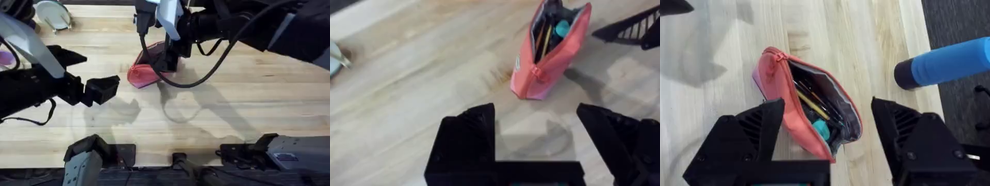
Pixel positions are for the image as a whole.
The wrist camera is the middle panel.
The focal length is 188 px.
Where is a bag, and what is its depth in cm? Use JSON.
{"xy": [549, 57], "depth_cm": 33.8}
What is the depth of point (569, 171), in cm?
10.3
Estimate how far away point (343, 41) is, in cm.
47.6
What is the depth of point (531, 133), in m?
0.388
